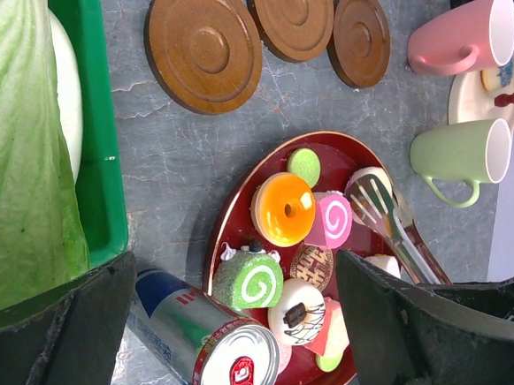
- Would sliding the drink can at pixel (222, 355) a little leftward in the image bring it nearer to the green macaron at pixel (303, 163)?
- no
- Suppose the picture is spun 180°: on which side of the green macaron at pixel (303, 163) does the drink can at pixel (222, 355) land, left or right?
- right
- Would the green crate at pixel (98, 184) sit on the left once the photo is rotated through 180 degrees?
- no
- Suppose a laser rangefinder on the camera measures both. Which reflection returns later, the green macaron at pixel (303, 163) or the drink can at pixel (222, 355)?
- the green macaron
